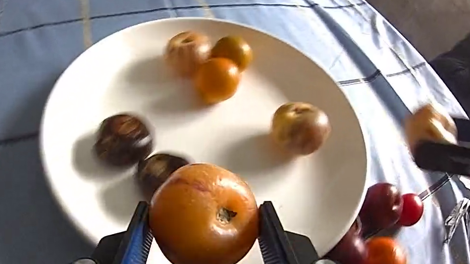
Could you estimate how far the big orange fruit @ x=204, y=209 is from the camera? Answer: 10 cm
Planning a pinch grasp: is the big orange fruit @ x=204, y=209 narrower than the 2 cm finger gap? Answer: nope
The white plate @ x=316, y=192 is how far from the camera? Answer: 22 cm
